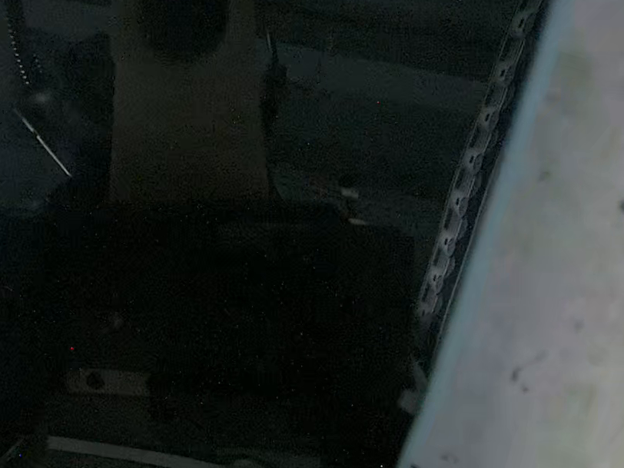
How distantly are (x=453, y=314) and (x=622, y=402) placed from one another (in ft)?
0.117

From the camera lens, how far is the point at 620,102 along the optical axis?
9.1 centimetres

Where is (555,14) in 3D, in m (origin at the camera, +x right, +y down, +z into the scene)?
(0.031, -0.029, 0.083)

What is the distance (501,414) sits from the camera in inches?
4.23

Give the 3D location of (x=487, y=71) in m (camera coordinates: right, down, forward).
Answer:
(0.023, -0.022, 0.082)

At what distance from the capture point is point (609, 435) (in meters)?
0.114

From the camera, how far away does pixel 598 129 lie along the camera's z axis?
0.302 feet

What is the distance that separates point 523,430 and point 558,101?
5.5cm

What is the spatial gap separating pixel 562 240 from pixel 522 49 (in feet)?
0.098

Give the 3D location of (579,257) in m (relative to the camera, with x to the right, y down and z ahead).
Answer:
(0.039, 0.003, 0.099)

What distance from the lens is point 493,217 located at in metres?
0.093

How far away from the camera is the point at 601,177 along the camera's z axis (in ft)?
0.312

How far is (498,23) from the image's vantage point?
0.080 m

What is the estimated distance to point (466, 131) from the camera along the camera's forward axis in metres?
0.084

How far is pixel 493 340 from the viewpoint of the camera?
10.2cm
